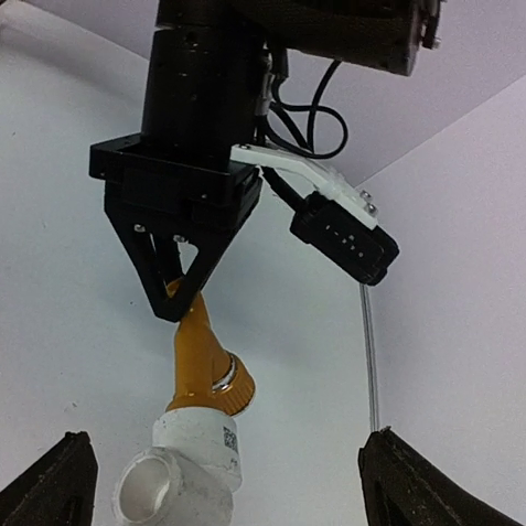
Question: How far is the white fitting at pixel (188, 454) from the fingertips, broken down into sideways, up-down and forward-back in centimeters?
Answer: Left by 1.7 cm / down by 3.5 cm / forward by 2.4 cm

